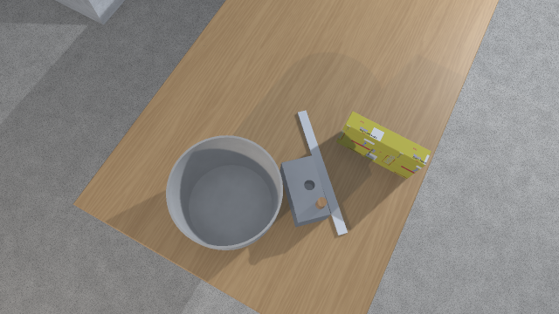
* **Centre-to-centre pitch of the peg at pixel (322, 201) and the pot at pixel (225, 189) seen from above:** 6 inches
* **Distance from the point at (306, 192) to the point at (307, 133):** 6 inches
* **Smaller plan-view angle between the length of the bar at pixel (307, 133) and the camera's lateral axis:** 74°
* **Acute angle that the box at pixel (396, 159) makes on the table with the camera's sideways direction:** 29°
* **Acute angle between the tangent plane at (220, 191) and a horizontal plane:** 0°
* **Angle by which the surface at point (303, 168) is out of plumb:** 90°
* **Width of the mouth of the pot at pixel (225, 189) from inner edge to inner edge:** 7 inches
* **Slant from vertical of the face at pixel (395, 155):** 1°
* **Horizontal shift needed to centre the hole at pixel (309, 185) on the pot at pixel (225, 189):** 6 inches
